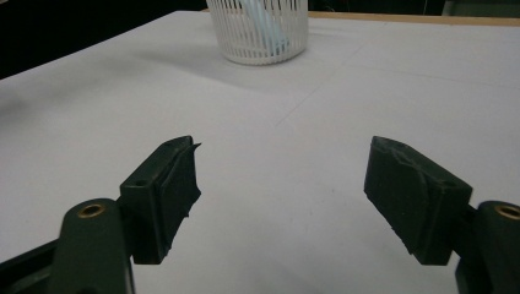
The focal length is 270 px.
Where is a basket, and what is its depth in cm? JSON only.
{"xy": [258, 30], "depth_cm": 29.9}
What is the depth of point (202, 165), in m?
0.212
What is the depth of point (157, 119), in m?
0.277
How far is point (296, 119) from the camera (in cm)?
24.0
